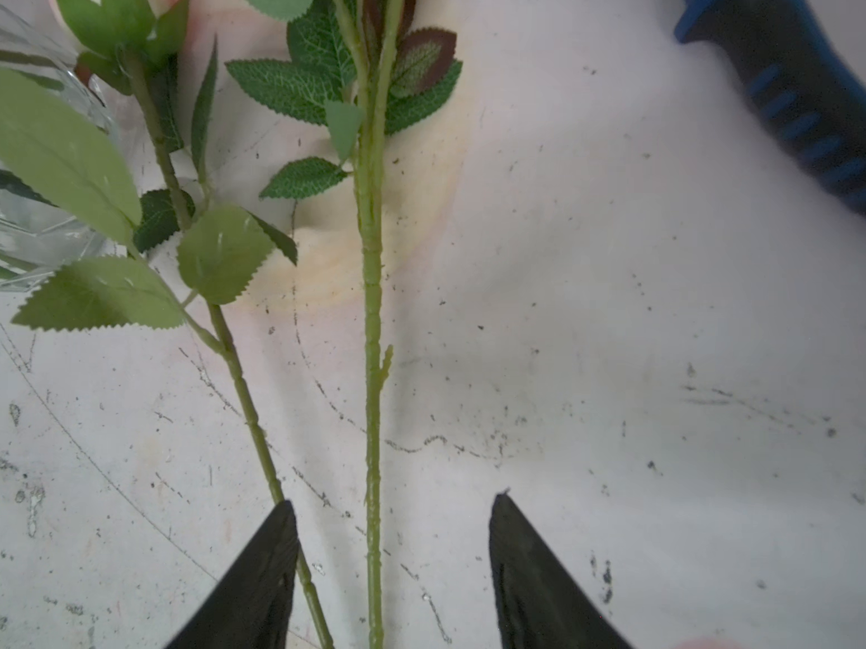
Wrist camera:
Getting the fingertips onto the blue-black handle at pixel 814,105 requires moving eleven centimetres right, nine centimetres up and five centimetres forward.
